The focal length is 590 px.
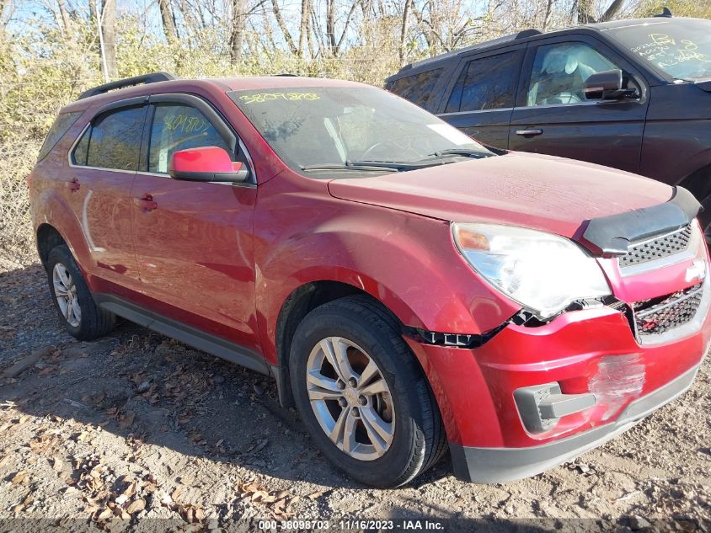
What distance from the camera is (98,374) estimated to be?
4050mm

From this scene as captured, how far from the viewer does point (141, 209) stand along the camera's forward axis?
3515mm

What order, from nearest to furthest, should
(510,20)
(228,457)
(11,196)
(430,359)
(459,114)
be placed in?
(430,359)
(228,457)
(459,114)
(11,196)
(510,20)

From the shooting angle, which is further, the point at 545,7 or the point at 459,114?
the point at 545,7

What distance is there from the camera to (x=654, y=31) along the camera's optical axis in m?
4.49

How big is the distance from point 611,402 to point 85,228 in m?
3.58

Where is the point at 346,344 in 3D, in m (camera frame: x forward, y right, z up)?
(2.46, -0.04, -0.33)

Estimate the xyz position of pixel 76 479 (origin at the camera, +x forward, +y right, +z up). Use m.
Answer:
(2.84, -1.36, -1.04)

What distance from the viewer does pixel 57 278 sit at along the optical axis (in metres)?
4.85

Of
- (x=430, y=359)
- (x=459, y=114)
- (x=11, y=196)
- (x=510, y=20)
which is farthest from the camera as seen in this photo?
(x=510, y=20)

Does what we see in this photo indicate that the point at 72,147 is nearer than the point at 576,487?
No

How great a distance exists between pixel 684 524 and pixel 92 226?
382 centimetres

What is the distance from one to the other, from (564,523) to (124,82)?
14.0 ft

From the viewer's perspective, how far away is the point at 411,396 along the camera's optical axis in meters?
2.22

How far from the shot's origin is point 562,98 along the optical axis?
4.70 metres

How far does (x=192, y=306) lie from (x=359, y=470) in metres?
1.39

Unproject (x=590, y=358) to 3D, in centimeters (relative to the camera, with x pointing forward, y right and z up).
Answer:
(206, 82, -32)

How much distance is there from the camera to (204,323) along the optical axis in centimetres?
331

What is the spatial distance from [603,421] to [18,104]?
9.54 meters

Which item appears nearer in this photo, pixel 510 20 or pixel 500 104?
pixel 500 104

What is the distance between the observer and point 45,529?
251 cm

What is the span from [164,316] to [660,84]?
3631mm

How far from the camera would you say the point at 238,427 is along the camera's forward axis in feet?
10.4
